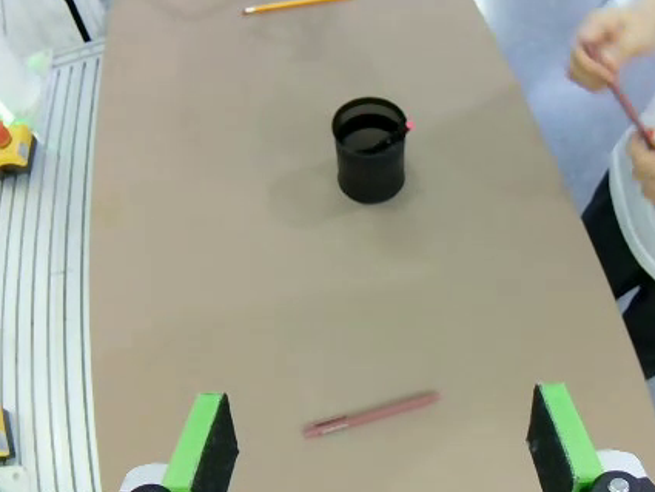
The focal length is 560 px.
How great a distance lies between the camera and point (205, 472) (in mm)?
128

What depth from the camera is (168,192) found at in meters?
0.695

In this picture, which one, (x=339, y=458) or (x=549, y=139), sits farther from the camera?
(x=549, y=139)

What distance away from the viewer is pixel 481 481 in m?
0.509

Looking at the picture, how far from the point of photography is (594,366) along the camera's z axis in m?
0.549

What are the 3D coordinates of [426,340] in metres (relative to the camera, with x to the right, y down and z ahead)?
(0.104, 0.100, 0.582)

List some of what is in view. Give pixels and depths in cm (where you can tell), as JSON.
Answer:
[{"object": "small pencil-like stick", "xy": [632, 113]}, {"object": "black mesh pen holder", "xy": [372, 148]}, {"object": "reddish-brown pen", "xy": [372, 412], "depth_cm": 55.0}, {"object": "yellow pencil", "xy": [301, 2], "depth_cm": 83.5}]

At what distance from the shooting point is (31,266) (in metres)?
0.823

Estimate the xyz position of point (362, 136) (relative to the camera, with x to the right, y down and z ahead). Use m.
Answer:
(0.040, -0.125, 0.630)

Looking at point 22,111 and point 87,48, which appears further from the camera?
point 87,48

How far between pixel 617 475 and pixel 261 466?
0.486 meters

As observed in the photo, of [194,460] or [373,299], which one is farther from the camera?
[373,299]

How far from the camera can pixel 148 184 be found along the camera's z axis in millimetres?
704

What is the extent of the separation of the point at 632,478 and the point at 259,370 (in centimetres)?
50.8

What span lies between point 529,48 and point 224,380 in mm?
1951

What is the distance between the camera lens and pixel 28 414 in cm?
71.3

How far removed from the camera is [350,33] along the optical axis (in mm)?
799

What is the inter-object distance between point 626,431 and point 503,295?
0.673 ft
